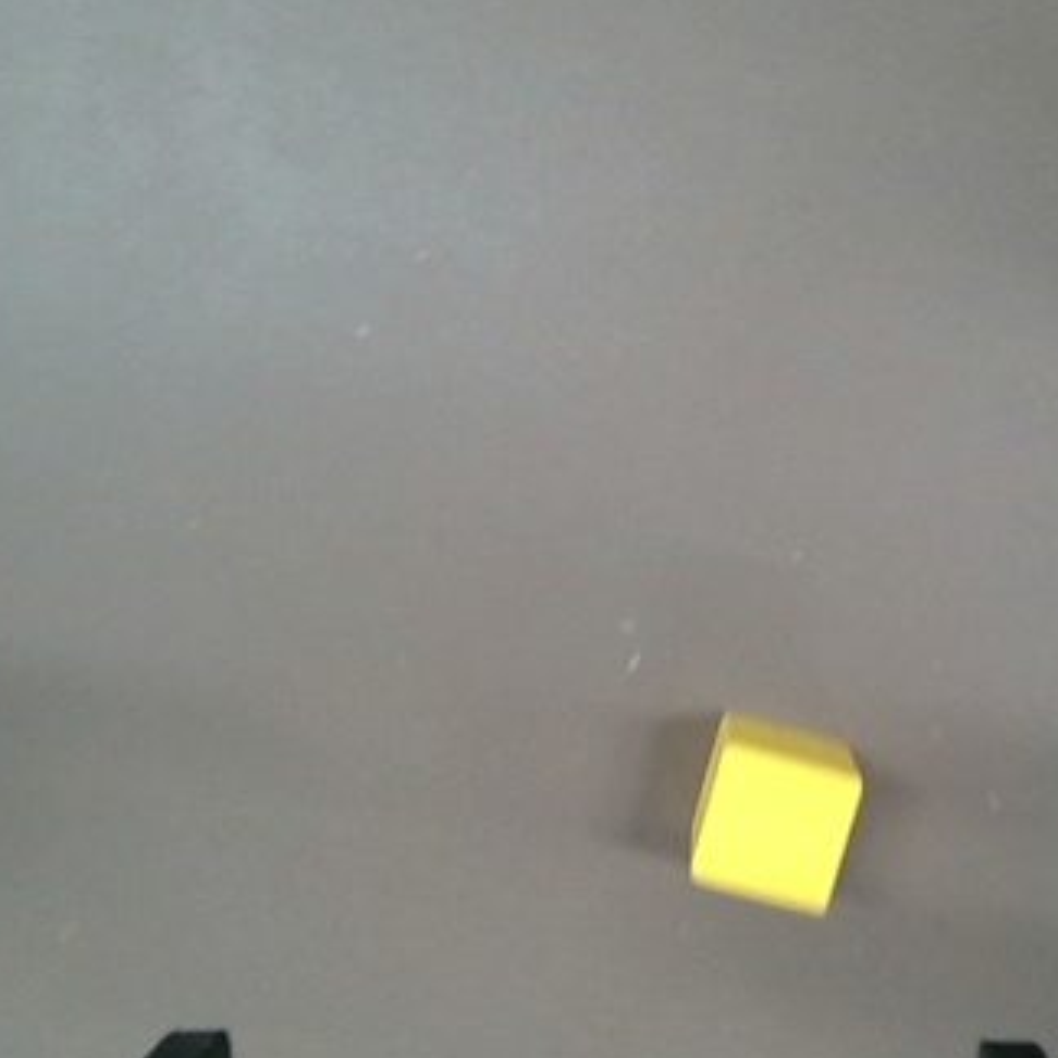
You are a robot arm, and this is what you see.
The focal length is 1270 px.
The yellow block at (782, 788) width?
To fit around the yellow block at (782, 788), the fingers should spread 2.0 in.

